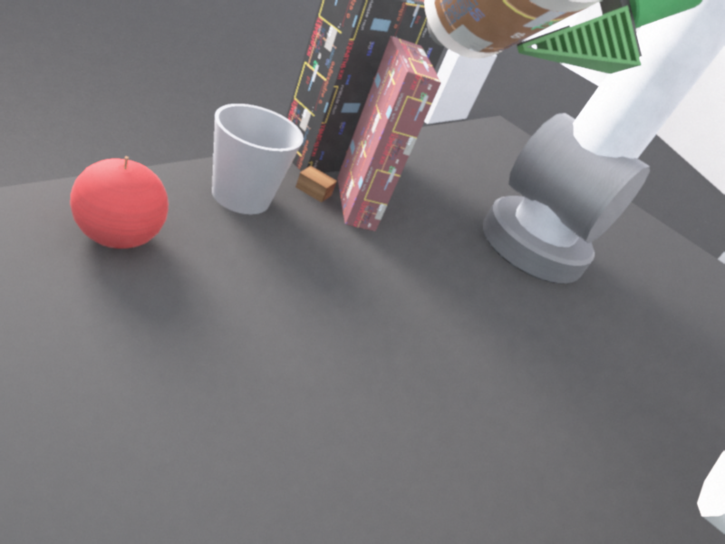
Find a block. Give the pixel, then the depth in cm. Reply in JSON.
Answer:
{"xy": [315, 184], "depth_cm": 64.0}

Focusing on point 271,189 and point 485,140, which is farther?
point 485,140

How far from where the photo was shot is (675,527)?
461mm

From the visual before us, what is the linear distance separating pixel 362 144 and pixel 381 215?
0.076m

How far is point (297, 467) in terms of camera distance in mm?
386

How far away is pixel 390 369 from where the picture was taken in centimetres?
48.5

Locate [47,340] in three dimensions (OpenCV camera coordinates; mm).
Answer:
(-209, 45, 394)

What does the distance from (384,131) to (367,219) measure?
10.2cm

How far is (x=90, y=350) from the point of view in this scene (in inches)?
15.72

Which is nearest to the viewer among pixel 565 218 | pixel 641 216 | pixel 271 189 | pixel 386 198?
pixel 271 189

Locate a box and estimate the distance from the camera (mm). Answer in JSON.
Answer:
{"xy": [386, 132], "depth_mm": 566}

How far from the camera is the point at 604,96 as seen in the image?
622 millimetres

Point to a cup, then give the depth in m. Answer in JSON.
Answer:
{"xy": [249, 164], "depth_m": 0.537}

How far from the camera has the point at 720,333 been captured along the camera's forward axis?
2.425 feet

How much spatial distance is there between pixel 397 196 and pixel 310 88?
16.4cm

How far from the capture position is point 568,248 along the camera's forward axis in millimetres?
691

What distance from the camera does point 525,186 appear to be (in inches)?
26.48

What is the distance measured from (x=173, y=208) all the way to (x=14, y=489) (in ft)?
0.957

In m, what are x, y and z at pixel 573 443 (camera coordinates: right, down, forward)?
(0.175, 0.143, 0.493)

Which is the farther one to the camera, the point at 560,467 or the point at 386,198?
the point at 386,198
